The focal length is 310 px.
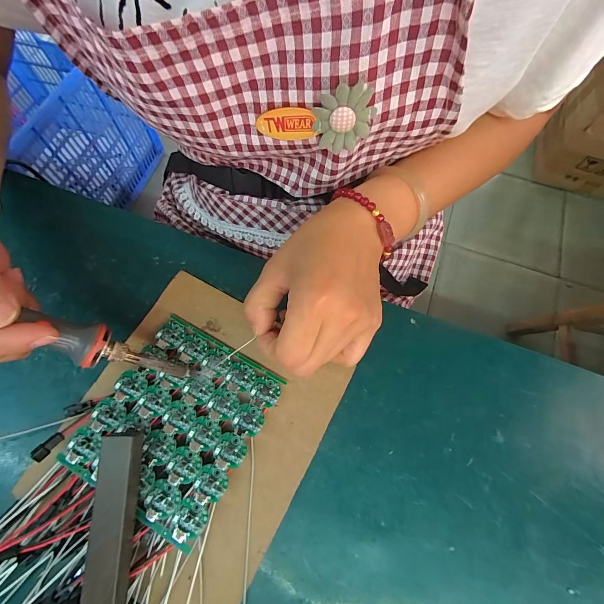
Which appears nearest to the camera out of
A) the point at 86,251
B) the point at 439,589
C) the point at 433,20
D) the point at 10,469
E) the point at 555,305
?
the point at 433,20

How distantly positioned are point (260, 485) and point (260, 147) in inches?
9.22

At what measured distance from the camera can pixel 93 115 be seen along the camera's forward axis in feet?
2.892

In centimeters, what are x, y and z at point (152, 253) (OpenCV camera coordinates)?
(-13.3, -4.4, 27.8)

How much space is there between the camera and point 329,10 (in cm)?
15.1

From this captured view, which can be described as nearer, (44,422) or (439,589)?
(439,589)

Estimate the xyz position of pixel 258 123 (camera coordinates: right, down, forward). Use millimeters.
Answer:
(-28, -114, 201)

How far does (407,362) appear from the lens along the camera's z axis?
0.820 ft

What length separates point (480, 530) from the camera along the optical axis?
213 mm

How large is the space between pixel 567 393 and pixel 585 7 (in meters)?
0.250

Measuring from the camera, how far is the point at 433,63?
0.171 m

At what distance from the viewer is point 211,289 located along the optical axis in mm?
267

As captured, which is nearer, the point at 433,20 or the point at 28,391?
the point at 433,20

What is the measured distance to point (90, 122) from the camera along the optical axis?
0.877 meters

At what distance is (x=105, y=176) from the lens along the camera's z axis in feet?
3.264

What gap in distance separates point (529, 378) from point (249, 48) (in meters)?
0.292

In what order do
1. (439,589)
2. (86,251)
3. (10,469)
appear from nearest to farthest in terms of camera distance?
(439,589) → (10,469) → (86,251)

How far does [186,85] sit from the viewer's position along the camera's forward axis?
0.182 m

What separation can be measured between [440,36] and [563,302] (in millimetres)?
1152

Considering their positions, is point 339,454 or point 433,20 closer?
point 433,20

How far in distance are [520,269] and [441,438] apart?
3.616ft

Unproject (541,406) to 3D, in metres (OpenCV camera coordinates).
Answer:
(0.181, 0.079, 0.238)

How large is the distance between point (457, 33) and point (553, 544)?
31.3cm
